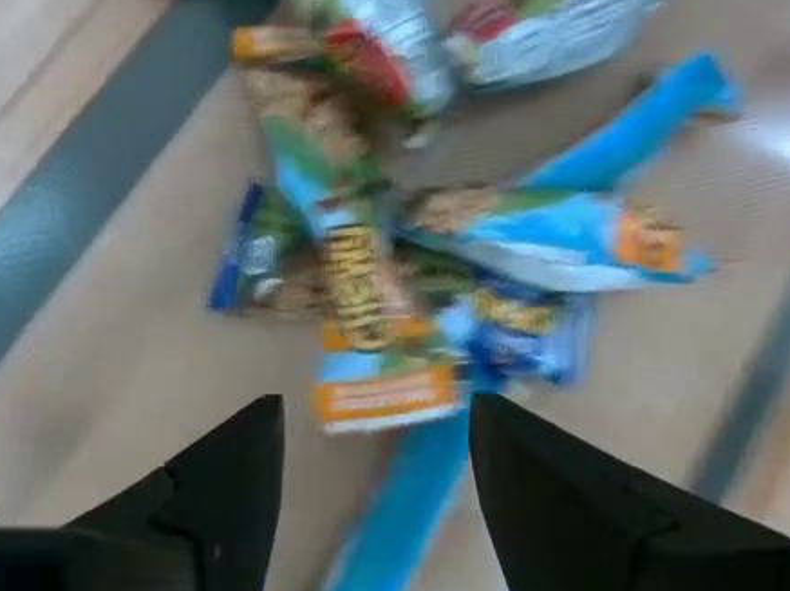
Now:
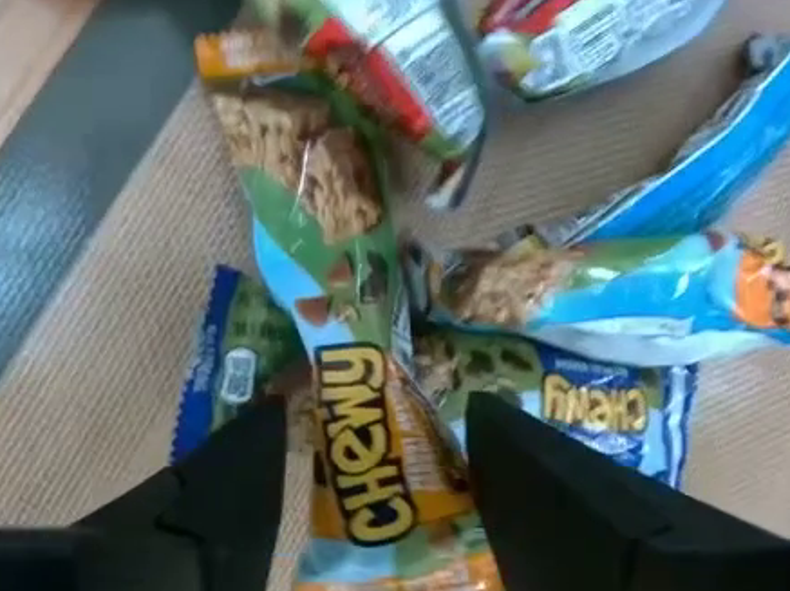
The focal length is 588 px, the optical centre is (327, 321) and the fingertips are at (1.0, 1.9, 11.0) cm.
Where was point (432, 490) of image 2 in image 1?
[403, 318]
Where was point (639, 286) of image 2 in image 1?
[547, 222]
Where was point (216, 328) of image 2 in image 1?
[243, 224]
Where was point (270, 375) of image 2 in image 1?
[284, 254]
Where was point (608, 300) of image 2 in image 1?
[523, 229]
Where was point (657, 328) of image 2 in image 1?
[559, 255]
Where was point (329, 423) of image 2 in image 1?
[334, 274]
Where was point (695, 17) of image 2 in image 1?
[604, 43]
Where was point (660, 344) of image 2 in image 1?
[562, 269]
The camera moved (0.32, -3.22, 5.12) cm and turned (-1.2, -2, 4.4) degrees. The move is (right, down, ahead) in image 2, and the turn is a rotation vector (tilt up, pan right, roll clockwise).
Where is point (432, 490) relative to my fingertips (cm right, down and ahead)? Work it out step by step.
Match in image 1: (403, 318)
Lens distortion: small
Corrected for the turn = (403, 318) rotated by (1.2, 2, -4.4) degrees = (423, 299)
Shift in y = 299 - 490 = -191 px
Pixels from centre = 299 - 321 = -22 px
Depth = (focal length · move down - pixels from centre · move ahead) / shift = (588 · (-3.22) - (-22) · 5.12) / (-191) = (-1893.36 - (-112.64)) / (-191) = -1780.72 / (-191) = 9.3 cm
Right of the camera = (x - centre x) · depth / focal length = (432 - 327) · 9.3 / 588 = 1.7 cm
Down from the camera = (y - centre y) · depth / focal length = (490 - 321) · 9.3 / 588 = 2.7 cm
From the fingertips = (right, down, depth) - fingertips = (1.7, 2.7, 9.3) - (1.0, 1.9, 11.0) = (0.7, 0.8, -1.7) cm
Is that point where the fingertips would close? yes
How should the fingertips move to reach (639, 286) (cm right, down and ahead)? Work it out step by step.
Match in image 1: (547, 222)
Lens distortion: small
Corrected for the turn = (547, 222) rotated by (1.2, 2, -4.4) degrees = (563, 190)
Shift in y = 190 - 286 = -96 px
Pixels from centre = 190 - 321 = -131 px
Depth = (focal length · move down - pixels from centre · move ahead) / shift = (588 · (-3.22) - (-131) · 5.12) / (-96) = (-1893.36 - (-670.72)) / (-96) = -1222.64 / (-96) = 12.7 cm
Right of the camera = (x - centre x) · depth / focal length = (639 - 327) · 12.7 / 588 = 6.7 cm
Down from the camera = (y - centre y) · depth / focal length = (286 - 321) · 12.7 / 588 = -0.8 cm
From the fingertips = (right, down, depth) - fingertips = (6.7, -0.8, 12.7) - (1.0, 1.9, 11.0) = (5.7, -2.7, 1.7) cm
Is that point where the fingertips would close? no
